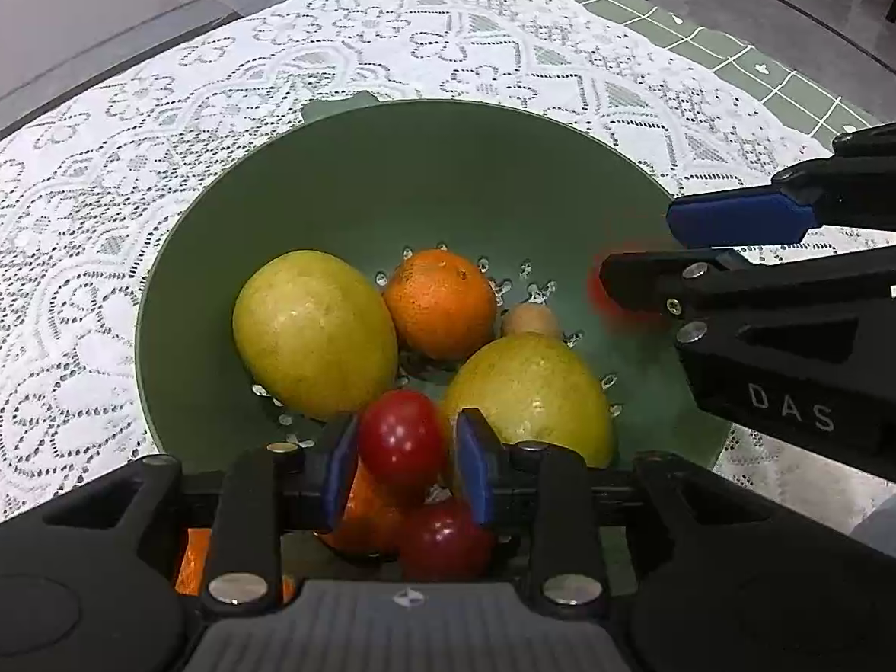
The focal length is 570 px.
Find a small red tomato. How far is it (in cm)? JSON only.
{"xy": [402, 447], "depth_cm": 15.4}
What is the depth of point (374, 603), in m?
0.06
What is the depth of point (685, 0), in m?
1.42
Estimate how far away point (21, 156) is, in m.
0.36
